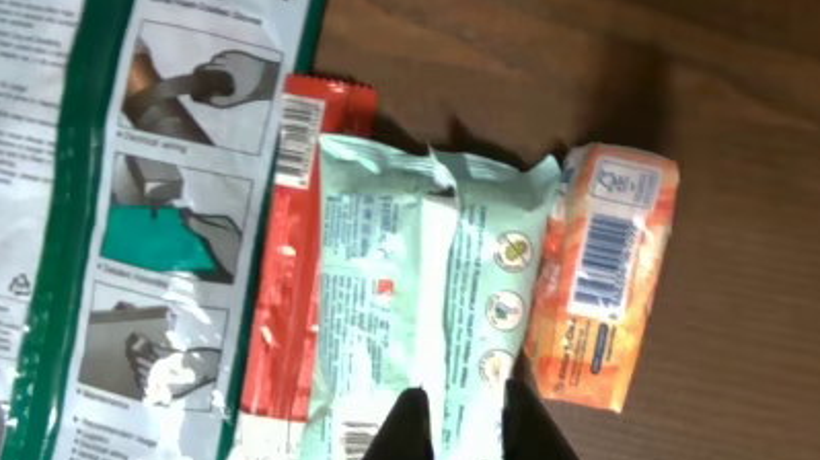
Tell me the actual length of the packet at pixel (609, 222). (in metres) Just the number. 0.073
Does a 0.05 meters opening suffice to grasp the packet at pixel (609, 222) across its width? (yes/no) yes
How much distance separates the camera from the packet at pixel (609, 222) (metres)? Just the number. 0.186
